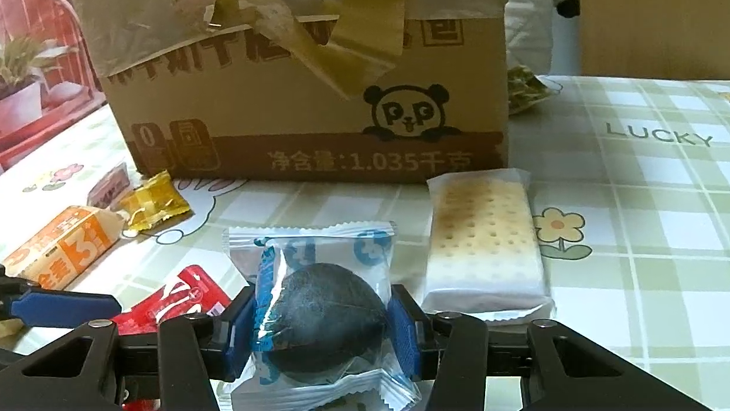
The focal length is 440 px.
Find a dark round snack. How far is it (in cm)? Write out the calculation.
Position in the image: (328, 316)
Endpoints: (271, 321), (385, 314)
Apparent span = √((385 − 271)² + (321 − 314)²) = 114 px
Real span ≈ 3.3 cm
Depth = focal length × real span ÷ apparent span = 440 × 3.3 ÷ 114 = 12.7 cm
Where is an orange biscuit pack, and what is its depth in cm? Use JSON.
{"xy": [68, 245], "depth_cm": 24.5}
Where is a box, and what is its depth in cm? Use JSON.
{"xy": [244, 54], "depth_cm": 25.2}
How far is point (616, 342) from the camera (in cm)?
13.6
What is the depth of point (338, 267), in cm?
13.7
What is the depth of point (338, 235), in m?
0.156
